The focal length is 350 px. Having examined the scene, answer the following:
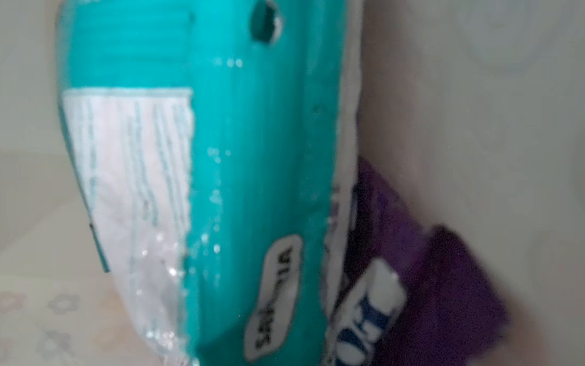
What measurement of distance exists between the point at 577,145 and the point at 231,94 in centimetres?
5.5

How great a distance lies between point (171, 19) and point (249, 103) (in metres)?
0.017

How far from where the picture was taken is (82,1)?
0.068 meters

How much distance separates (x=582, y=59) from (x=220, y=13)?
0.054 metres

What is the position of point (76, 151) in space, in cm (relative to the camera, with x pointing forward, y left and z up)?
(7.2, 4.3, 0.6)

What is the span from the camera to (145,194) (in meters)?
0.064

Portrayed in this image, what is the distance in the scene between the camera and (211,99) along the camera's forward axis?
0.179ft

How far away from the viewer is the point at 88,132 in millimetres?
68

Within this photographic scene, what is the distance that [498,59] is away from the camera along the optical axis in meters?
0.061

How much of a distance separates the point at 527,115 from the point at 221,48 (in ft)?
0.166

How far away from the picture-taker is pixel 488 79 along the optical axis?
0.206 feet

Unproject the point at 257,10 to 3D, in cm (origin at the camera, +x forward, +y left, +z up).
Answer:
(5.3, 0.5, 2.3)

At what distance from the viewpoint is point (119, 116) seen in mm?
63

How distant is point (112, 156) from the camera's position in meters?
0.066

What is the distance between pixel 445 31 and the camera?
0.066 meters

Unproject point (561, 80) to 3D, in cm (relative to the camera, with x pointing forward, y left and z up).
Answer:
(5.6, -4.2, 1.5)
